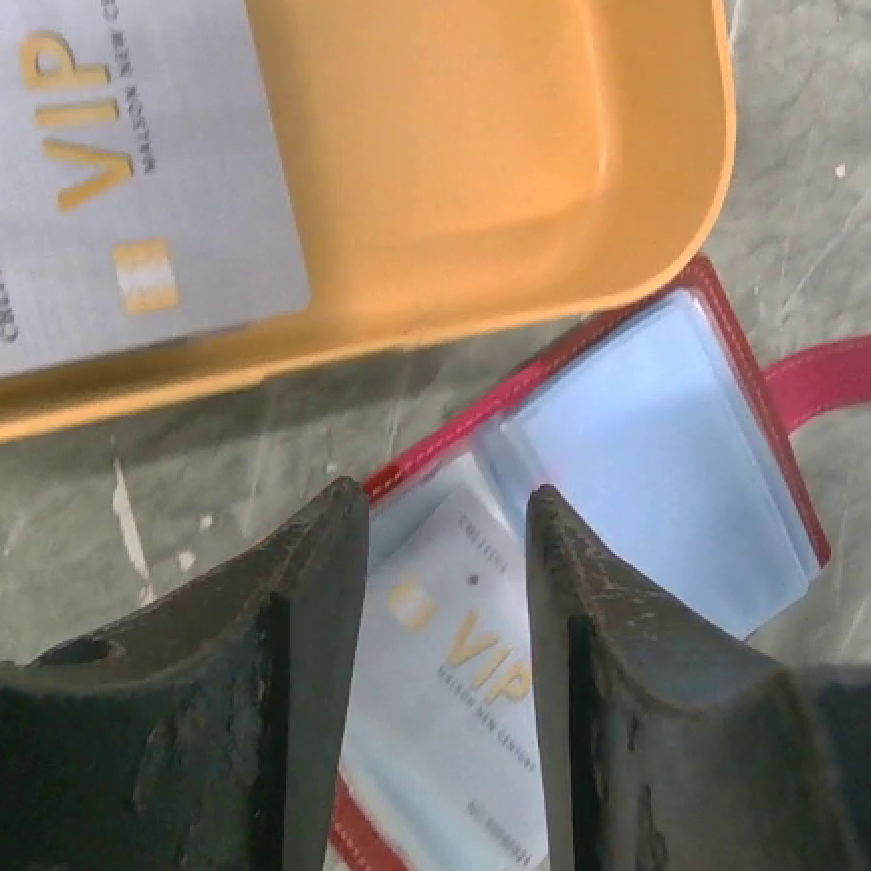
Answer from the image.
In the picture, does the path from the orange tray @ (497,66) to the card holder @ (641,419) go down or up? down
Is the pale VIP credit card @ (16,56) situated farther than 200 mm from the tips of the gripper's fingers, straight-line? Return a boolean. false
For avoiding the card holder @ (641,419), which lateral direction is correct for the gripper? left
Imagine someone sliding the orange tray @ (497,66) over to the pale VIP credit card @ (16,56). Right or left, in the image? left
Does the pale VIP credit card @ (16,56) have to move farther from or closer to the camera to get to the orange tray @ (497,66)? farther
